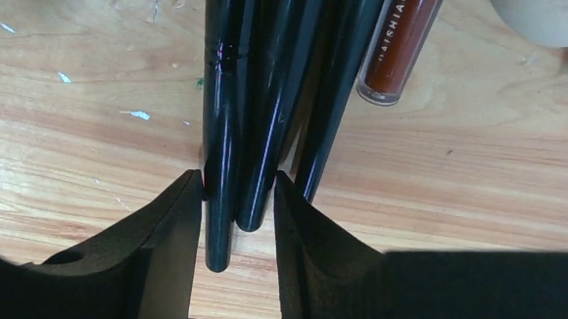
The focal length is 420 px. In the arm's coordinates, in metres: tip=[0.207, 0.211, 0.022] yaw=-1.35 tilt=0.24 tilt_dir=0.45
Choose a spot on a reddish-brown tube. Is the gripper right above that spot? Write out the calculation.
Reddish-brown tube: pixel (378, 77)
Going straight down, the gripper lands at: (234, 180)
Gap right in the image: about 0.042 m
Gap up in the image: about 0.043 m
Image right, in the arm's axes = (cos(yaw), sin(yaw)) = (cos(-1.35), sin(-1.35)) = (0.219, -0.976)
Image up, in the arm's axes = (-sin(yaw), cos(yaw)) = (0.976, 0.219)
Move = gap right * image right + gap up * image up = 0.042 * (0.219, -0.976) + 0.043 * (0.976, 0.219) = (0.051, -0.032) m
Target = tip + move = (0.207, 0.211) + (0.051, -0.032) = (0.258, 0.179) m
Length of the move = sqrt(0.051^2 + (-0.032)^2) = 0.060 m
Lined up (within 0.02 m)? 0.060 >= 0.02, so no
